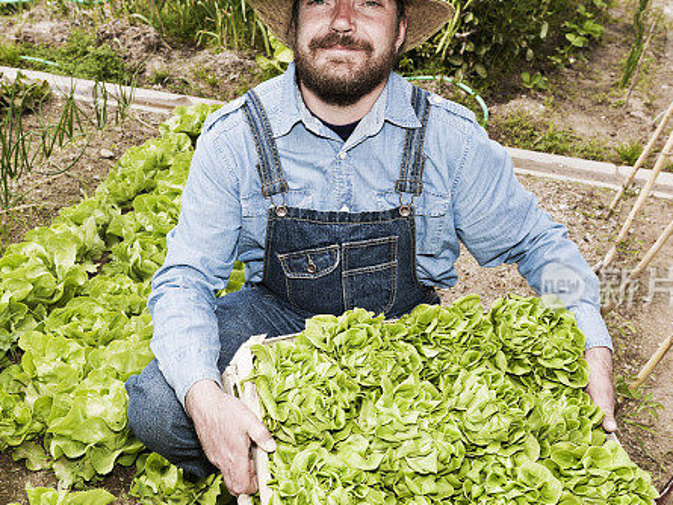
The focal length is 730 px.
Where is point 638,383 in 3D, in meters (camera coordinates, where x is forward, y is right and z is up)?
(2.68, 1.06, -0.47)

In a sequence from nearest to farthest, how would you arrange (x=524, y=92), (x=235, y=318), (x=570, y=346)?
1. (x=570, y=346)
2. (x=235, y=318)
3. (x=524, y=92)

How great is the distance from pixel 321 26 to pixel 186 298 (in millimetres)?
946

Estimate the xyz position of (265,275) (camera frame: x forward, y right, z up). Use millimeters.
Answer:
(2497, -247, -82)

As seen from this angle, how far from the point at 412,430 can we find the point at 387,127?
1035 mm

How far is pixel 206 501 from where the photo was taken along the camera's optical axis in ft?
7.27

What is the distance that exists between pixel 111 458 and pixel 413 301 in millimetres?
1159

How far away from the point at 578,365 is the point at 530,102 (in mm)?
3327

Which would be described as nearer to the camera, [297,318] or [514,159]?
[297,318]

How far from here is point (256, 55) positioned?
17.3 feet

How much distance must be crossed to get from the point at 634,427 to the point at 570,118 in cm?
262

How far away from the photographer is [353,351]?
76.9 inches

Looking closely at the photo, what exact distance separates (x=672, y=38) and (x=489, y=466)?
215 inches

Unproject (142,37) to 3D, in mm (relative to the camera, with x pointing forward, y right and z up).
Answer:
(5289, -1416, 1567)

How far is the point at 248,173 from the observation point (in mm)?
2321

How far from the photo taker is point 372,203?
242 cm

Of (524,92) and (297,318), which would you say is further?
(524,92)

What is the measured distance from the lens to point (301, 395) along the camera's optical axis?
5.89 feet

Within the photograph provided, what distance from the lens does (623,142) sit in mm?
4708

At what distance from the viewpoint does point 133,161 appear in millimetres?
3679

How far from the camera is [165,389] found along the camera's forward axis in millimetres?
2085

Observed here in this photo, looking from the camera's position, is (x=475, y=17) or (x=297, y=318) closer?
(x=297, y=318)

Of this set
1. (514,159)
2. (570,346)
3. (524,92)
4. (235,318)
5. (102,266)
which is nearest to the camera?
(570,346)
